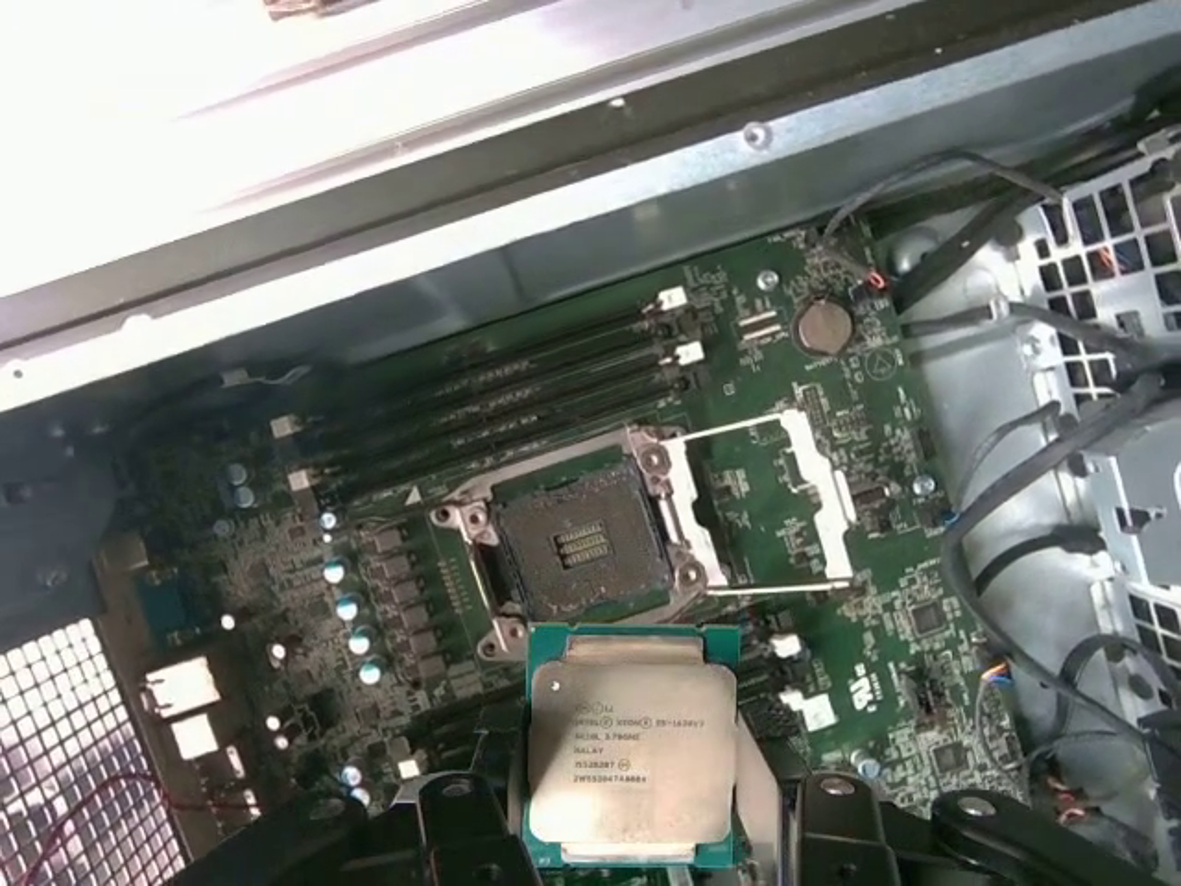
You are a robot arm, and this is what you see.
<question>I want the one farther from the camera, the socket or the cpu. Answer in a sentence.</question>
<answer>When the socket and the cpu are compared by camera distance, the farther is the socket.</answer>
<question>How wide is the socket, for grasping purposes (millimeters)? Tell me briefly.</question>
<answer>In reality, the socket is 59 millimeters wide.</answer>
